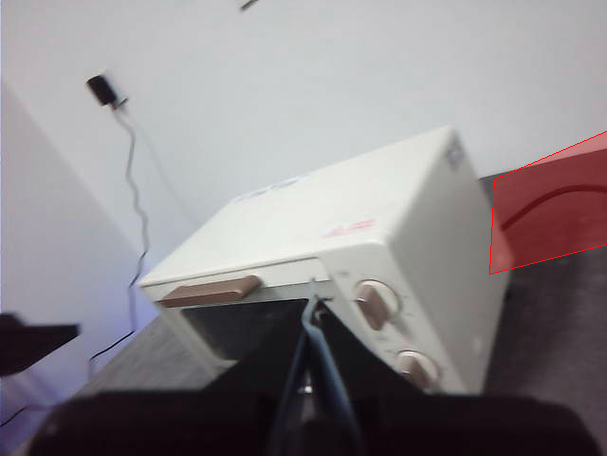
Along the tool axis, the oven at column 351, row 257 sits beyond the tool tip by 0.175 meters.
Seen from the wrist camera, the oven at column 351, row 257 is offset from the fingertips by 0.031 meters right.
